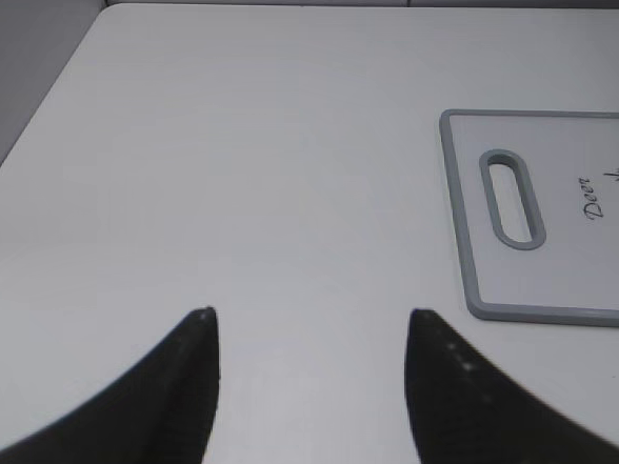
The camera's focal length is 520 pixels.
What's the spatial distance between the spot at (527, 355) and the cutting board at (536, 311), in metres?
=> approx 0.031 m
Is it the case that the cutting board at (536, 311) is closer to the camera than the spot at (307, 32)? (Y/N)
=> Y
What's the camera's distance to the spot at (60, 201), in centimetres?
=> Roughly 43.7 cm.
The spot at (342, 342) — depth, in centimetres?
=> Roughly 35.8 cm.
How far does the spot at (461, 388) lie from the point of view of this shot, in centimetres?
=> The spot at (461, 388) sits about 8.5 cm away.
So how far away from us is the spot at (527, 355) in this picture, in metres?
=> I'd estimate 0.352 m.
